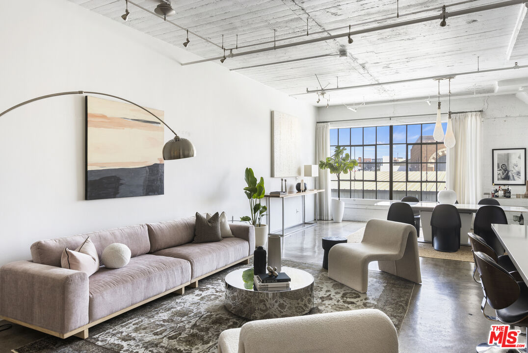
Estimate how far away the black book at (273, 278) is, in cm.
338.5
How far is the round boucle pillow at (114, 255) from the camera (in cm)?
362.5
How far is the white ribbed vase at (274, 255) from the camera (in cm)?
381.6
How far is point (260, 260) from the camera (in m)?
3.607
